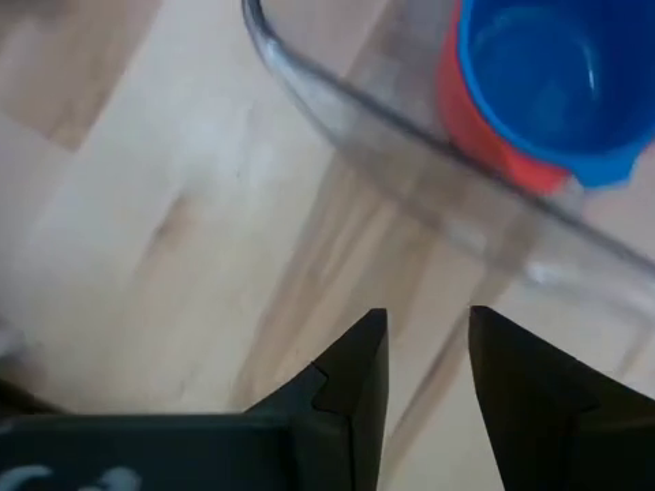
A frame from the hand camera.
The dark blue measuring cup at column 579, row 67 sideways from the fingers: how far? right: 7.1 centimetres
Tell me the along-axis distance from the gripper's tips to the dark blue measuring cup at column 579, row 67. ~10.5 centimetres
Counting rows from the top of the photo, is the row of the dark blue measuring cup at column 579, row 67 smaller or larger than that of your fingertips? smaller
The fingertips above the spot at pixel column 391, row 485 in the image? yes
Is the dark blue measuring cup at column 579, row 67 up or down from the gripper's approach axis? up
